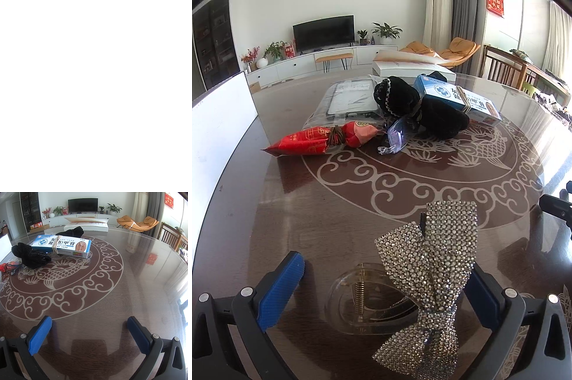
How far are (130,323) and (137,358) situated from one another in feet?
0.17

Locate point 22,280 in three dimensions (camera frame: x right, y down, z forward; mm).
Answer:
(-158, -15, 153)

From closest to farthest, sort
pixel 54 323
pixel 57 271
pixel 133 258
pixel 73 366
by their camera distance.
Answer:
1. pixel 73 366
2. pixel 54 323
3. pixel 57 271
4. pixel 133 258

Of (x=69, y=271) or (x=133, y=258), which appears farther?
(x=133, y=258)

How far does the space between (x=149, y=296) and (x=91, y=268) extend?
0.412 feet

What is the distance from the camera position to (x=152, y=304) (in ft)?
0.43

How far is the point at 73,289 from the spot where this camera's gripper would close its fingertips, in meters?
0.05

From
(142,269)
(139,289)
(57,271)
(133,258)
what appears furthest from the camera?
(133,258)

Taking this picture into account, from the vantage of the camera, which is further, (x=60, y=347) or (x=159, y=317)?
(x=159, y=317)

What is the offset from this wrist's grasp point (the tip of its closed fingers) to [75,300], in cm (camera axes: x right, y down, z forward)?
(-2.1, -2.2, 0.3)

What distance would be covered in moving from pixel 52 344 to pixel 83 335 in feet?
0.14

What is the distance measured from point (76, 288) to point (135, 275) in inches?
4.83

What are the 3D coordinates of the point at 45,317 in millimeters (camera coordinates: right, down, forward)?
(-60, 40, 95)

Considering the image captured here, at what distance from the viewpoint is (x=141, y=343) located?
0.07 metres

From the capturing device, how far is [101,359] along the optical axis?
0.08 metres

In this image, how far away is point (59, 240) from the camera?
0.18 metres

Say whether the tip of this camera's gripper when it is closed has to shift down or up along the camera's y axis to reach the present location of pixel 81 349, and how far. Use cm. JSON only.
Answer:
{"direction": "down", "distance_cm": 3.3}

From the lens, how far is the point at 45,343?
0.281 feet

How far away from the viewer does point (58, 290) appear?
141mm

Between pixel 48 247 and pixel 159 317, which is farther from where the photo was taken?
pixel 48 247

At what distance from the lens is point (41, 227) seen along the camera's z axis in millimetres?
1947

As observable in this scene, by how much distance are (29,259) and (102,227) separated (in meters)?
0.33

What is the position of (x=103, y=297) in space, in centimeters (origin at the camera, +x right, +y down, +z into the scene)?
(1.5, 1.8, 13.6)

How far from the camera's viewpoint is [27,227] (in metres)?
2.06

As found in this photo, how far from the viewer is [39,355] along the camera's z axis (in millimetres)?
73

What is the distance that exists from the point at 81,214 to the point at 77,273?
2776 millimetres

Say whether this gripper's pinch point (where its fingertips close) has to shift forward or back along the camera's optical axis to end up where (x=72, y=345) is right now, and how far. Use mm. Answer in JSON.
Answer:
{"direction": "back", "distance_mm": 37}
